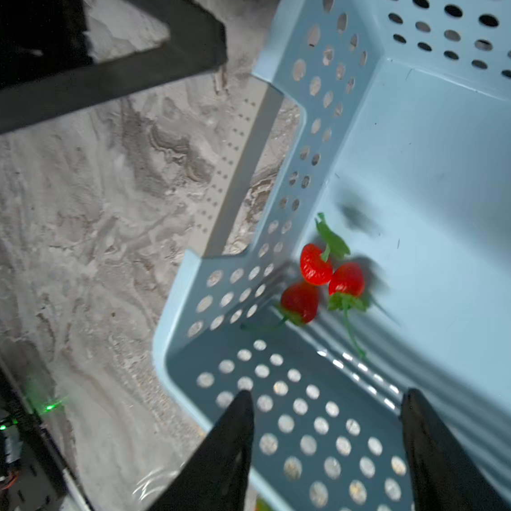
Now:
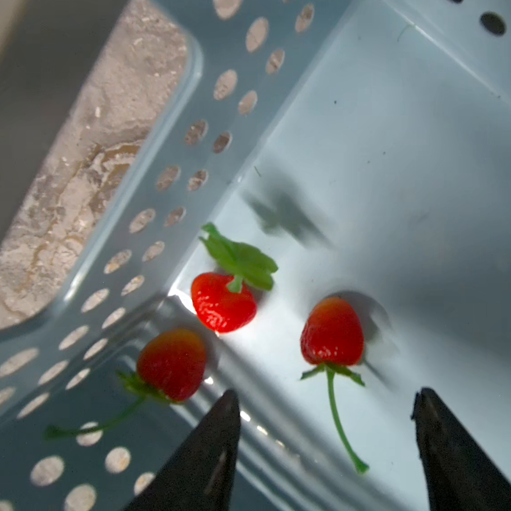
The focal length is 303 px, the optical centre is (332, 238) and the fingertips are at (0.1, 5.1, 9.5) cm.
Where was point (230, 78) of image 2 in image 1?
[318, 122]
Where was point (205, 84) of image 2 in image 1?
[307, 127]
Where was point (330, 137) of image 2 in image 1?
[376, 146]
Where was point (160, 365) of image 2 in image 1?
[294, 298]
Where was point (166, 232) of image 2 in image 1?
[292, 215]
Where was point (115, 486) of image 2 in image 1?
[277, 370]
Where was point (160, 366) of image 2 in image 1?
[294, 298]
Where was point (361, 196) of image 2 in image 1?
[399, 178]
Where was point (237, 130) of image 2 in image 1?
[323, 151]
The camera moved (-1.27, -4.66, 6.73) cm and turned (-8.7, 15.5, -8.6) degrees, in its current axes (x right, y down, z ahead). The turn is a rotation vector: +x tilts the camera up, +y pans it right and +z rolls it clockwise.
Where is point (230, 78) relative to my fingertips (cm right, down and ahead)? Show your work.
Same point in image 1: (318, 122)
Lens distortion: small, but non-square pixels can throw off triangulation
Depth by eye ~ 8.4 cm
Right of the camera ~ -2.8 cm
Down from the camera ~ -4.1 cm
From the fingertips = (right, down, depth) - fingertips = (-2.8, -4.1, 8.4) - (0.1, 5.1, 9.5) = (-2.9, -9.2, -1.1) cm
If I closed now, would that point be between the fingertips? no
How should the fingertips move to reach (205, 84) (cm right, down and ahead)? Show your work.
Same point in image 1: (307, 127)
Lens distortion: small
Corrected for the turn = (307, 127) rotated by (8.7, -15.5, 8.6) degrees = (239, 53)
Disparity in x = 239 - 205 = 34 px
Pixels from centre = 239 - 332 = -93 px
Depth = (focal length * move right - pixels from centre * move ahead) / disparity = (303 * (-1.27) - (-93) * 6.73) / 34 = (-384.81 - (-625.89)) / 34 = 241.08 / 34 = 7.1 cm
Right of the camera ~ -3.0 cm
Down from the camera ~ -3.4 cm
From the fingertips = (right, down, depth) - fingertips = (-3.0, -3.4, 7.1) - (0.1, 5.1, 9.5) = (-3.1, -8.5, -2.4) cm
If I closed now, would that point be between the fingertips? no
